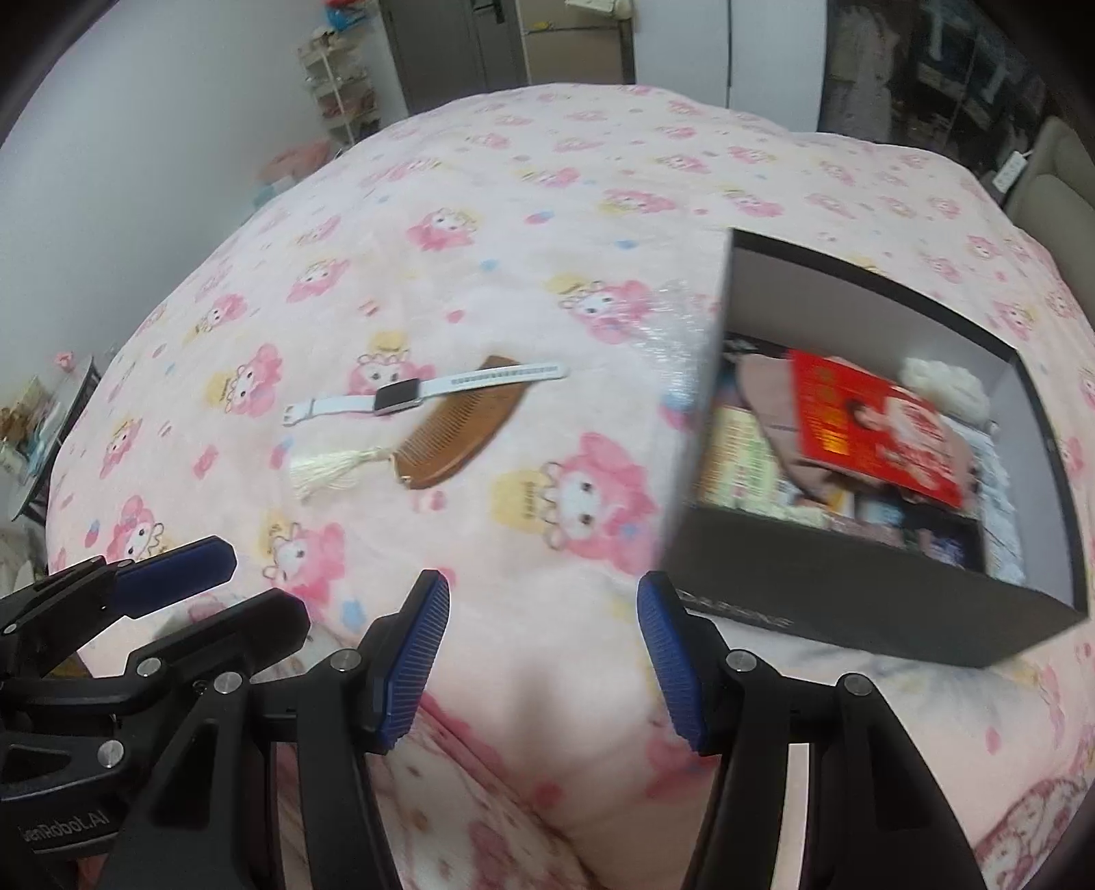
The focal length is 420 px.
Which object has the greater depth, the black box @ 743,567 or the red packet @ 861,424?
the red packet
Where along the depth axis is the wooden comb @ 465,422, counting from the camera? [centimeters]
29.7 cm
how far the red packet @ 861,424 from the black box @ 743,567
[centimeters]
13.6 cm
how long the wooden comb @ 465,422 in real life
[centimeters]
9.8 cm
